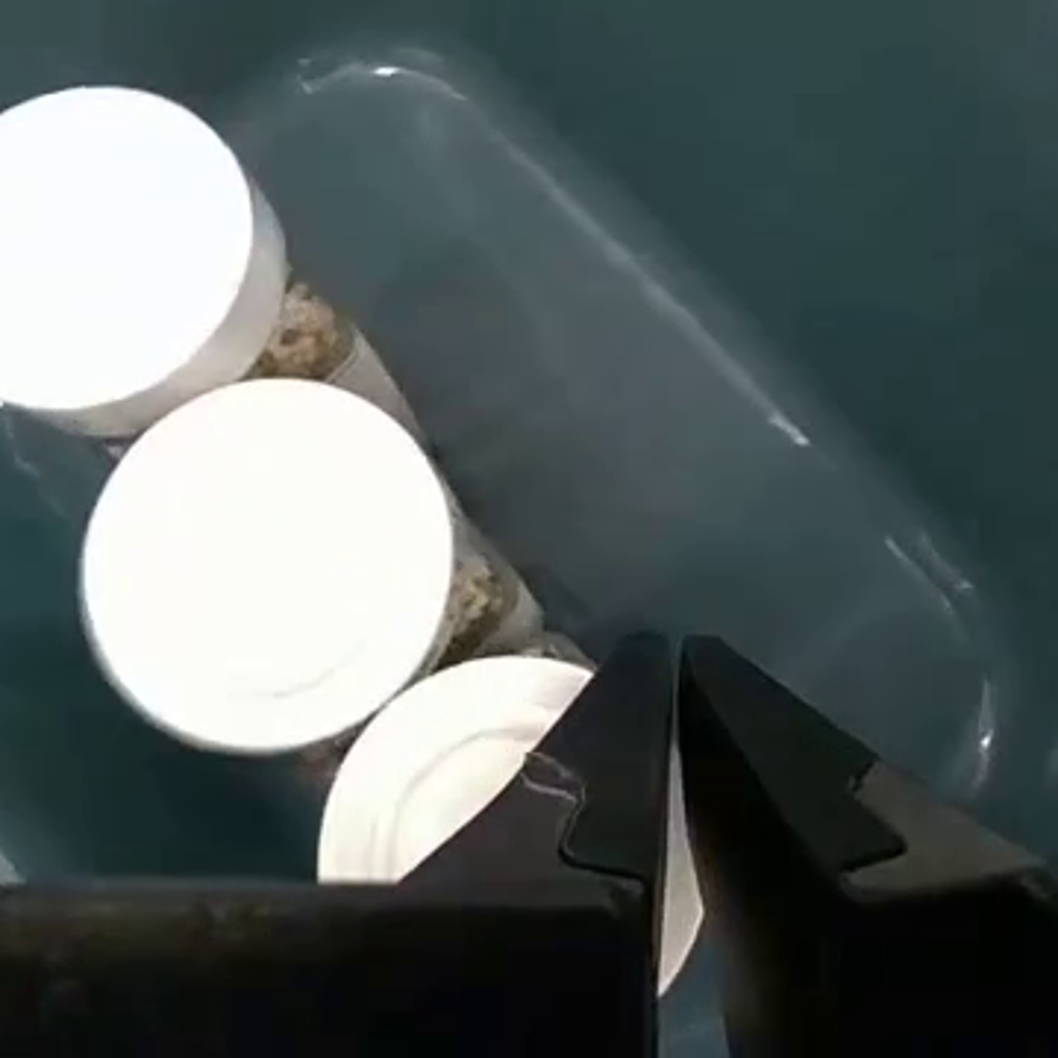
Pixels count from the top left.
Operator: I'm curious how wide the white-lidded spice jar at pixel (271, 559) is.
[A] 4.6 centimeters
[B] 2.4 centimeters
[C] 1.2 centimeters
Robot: [A] 4.6 centimeters
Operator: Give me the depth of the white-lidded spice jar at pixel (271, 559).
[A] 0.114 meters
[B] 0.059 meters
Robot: [A] 0.114 meters
